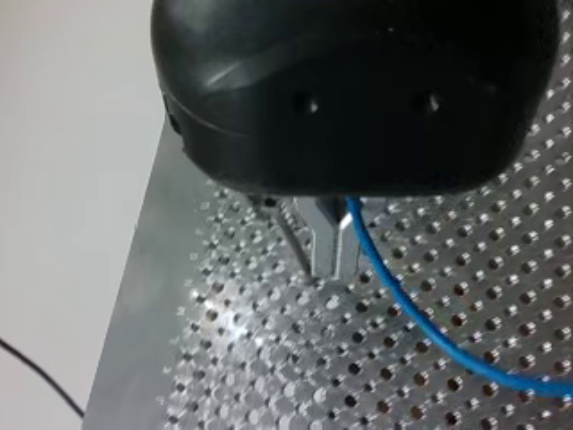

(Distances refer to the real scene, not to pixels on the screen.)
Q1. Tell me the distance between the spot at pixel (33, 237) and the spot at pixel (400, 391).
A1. 29.3 cm

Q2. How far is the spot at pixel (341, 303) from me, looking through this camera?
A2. 35.6 cm

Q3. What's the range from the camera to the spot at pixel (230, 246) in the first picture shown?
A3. 38.4 cm

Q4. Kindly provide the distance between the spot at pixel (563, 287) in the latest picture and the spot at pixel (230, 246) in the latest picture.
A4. 21.8 cm

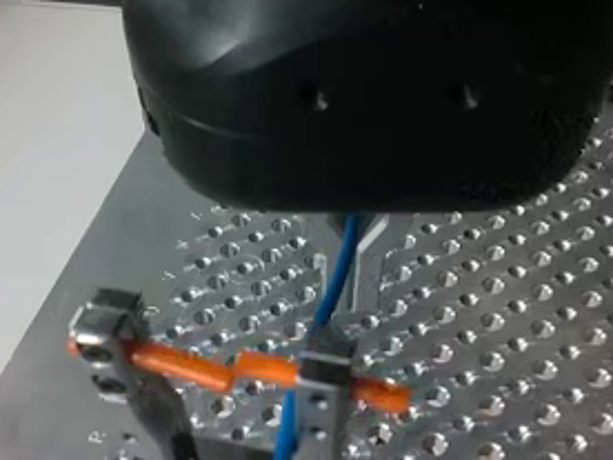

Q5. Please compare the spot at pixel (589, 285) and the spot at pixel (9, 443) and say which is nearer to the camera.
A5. the spot at pixel (9, 443)

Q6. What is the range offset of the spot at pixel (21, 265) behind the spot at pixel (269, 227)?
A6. 96.1 cm

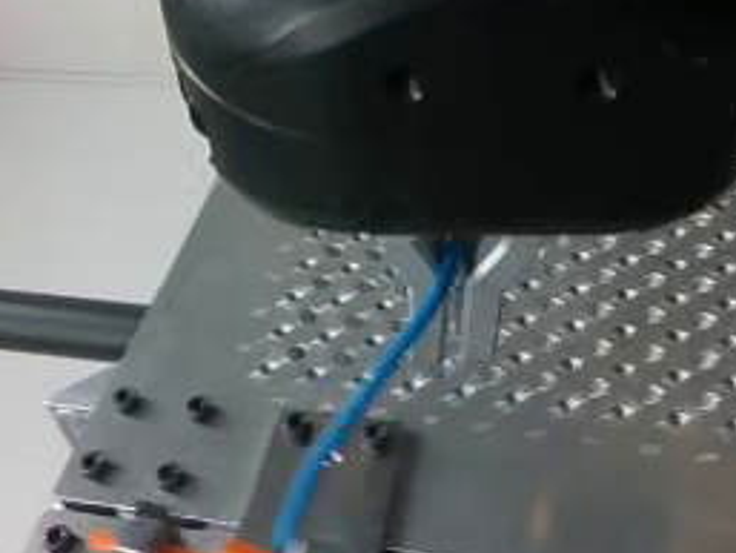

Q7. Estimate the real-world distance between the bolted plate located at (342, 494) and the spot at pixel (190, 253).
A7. 15.0 cm

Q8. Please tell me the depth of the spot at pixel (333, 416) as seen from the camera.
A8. 33.0 cm

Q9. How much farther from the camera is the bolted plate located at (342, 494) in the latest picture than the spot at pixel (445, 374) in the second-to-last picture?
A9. 4.2 cm

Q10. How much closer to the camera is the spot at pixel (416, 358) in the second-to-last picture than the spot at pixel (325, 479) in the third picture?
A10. 4.1 cm

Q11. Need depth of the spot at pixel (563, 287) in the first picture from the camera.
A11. 33.5 cm

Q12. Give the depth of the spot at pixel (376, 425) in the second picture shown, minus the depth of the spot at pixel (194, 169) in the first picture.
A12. -16.2 cm

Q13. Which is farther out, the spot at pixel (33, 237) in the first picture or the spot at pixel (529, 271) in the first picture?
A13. the spot at pixel (33, 237) in the first picture

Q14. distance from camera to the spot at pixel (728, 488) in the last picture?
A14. 30.0 cm

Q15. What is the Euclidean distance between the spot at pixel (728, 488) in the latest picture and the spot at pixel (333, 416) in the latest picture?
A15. 14.3 cm

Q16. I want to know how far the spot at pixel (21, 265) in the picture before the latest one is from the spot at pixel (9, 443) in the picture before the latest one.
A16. 112.4 cm

